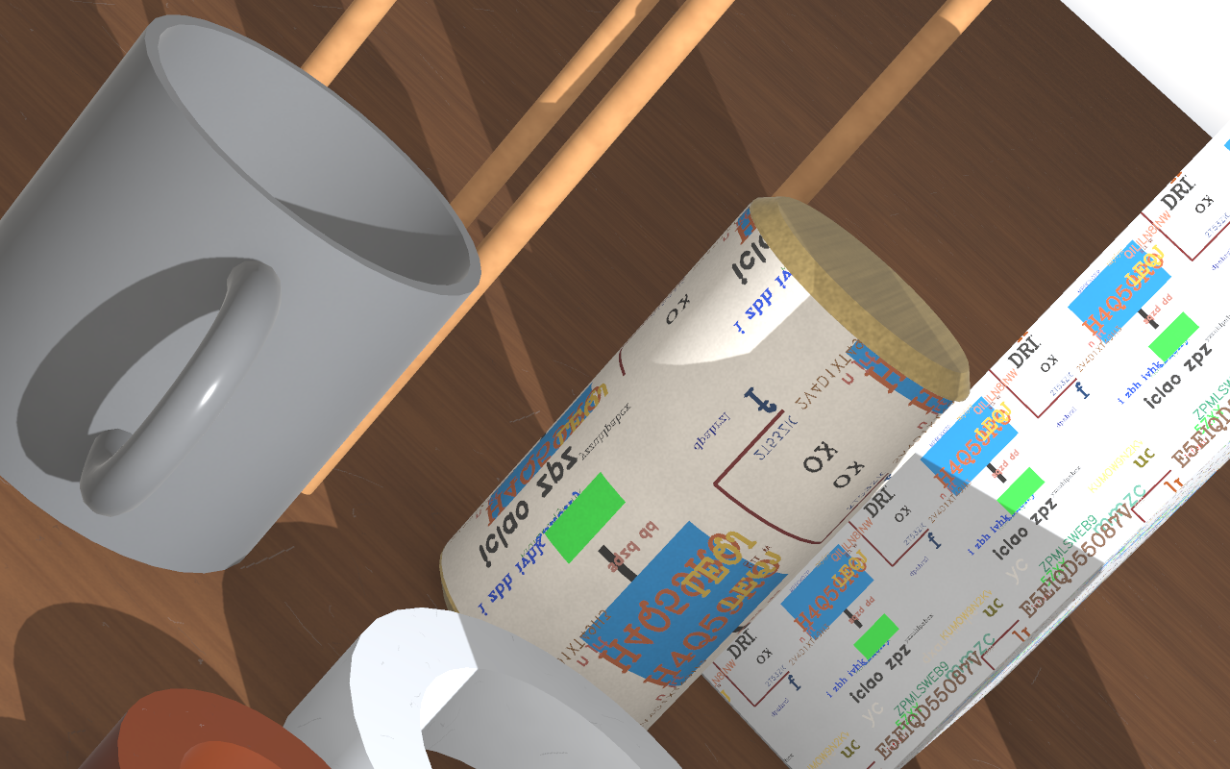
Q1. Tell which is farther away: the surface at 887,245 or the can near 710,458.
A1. Depth comparison of the surface at 887,245 and the can near 710,458: the farther is the surface at 887,245.

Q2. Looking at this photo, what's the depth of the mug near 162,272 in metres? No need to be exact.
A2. Measured from the camera, the mug near 162,272 is 0.42 m away.

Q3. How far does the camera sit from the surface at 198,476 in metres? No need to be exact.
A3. The range from the camera to the surface at 198,476 is 0.44 m.

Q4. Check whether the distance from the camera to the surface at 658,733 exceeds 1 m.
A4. No.

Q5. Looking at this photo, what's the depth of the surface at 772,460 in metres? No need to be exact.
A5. Seen from the camera, the surface at 772,460 lies at a depth of 0.49 m.

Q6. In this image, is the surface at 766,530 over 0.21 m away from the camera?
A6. Yes.

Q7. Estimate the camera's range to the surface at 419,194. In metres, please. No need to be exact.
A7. The depth at the surface at 419,194 is 0.49 m.

